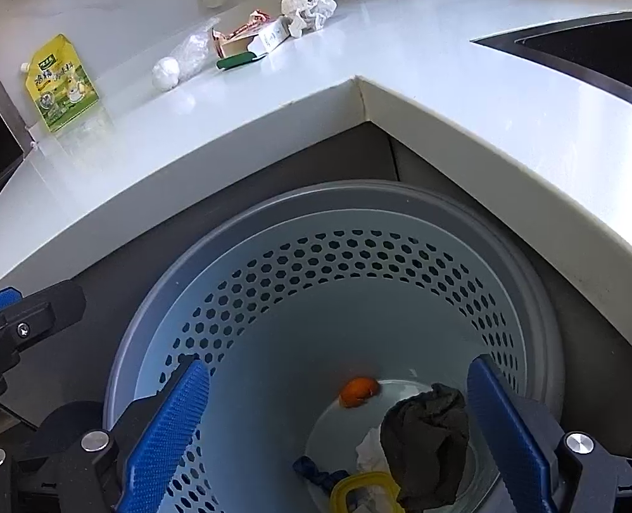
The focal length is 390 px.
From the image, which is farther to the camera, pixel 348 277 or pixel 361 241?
pixel 348 277

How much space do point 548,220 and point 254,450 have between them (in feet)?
1.064

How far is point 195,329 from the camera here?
0.964 feet

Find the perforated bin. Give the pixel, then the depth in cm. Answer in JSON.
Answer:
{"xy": [336, 241], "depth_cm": 29.9}

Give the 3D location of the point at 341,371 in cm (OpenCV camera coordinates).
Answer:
(2.6, 12.4, 41.0)

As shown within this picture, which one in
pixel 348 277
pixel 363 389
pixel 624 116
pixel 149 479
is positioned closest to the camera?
pixel 149 479

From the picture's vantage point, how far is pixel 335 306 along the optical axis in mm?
347

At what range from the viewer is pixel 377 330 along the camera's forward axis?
0.360 m

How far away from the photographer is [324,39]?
0.352 m

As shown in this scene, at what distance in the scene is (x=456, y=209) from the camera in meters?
0.214

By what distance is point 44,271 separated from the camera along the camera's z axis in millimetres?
246

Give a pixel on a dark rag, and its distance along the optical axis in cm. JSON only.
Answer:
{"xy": [428, 447], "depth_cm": 24.8}

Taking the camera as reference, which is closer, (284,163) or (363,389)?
(284,163)

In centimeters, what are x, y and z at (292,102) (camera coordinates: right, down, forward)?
(-1.7, -10.2, 24.5)

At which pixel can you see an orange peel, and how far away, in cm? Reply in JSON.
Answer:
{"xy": [358, 390], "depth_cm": 41.4}

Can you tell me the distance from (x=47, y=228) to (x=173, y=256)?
10.9 centimetres

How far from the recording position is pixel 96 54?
0.616 meters

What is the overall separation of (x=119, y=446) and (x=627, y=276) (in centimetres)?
15.1

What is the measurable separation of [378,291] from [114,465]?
0.898 ft

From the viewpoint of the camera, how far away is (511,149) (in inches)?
5.58
